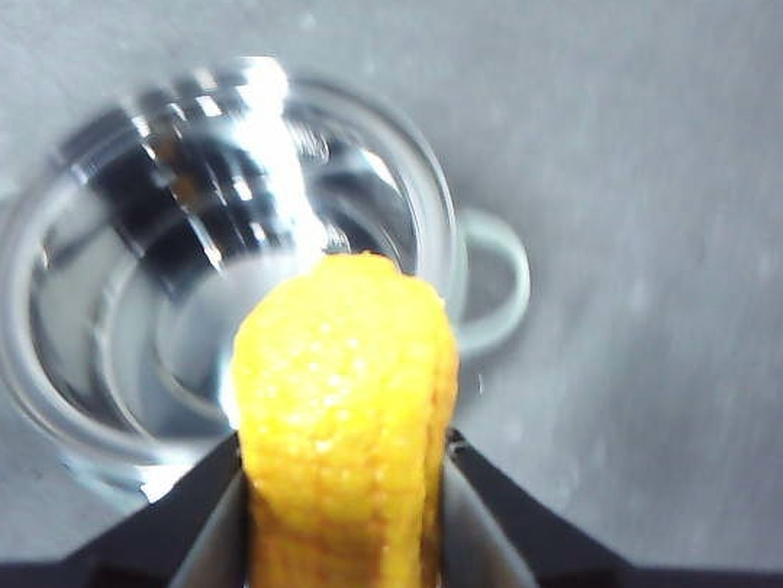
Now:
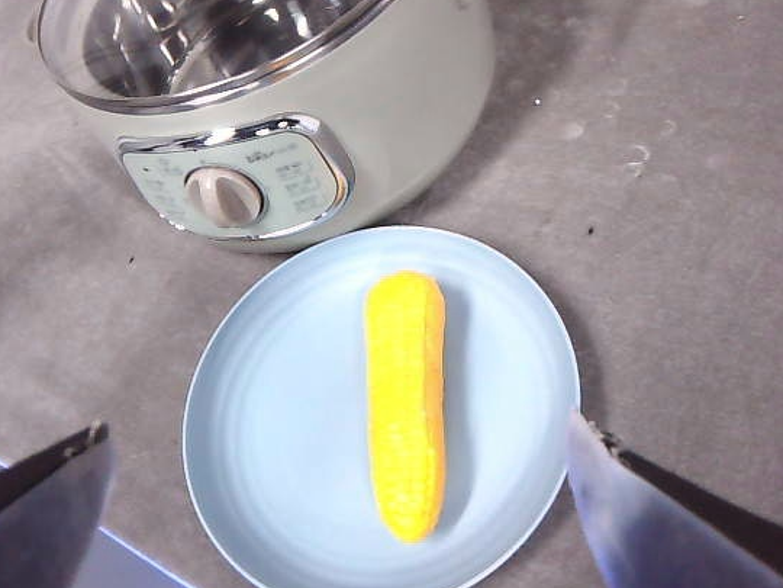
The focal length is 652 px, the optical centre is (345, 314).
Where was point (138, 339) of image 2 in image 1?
hidden
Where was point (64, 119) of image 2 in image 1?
out of view
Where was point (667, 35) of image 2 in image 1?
[611, 332]
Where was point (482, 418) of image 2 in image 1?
out of view
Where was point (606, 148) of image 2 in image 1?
[545, 454]
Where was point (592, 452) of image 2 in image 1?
on the gripper
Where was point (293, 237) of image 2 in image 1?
hidden
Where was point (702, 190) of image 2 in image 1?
[627, 528]
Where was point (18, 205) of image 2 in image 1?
out of view
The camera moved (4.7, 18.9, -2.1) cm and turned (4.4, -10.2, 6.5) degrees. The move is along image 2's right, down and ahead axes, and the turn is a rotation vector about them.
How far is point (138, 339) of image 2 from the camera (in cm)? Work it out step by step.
Match in image 1: hidden, so can't triangulate
Estimated depth ≈ 42.0 cm
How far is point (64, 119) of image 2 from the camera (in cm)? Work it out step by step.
Match in image 1: out of view, so can't triangulate
Estimated depth ≈ 57.0 cm
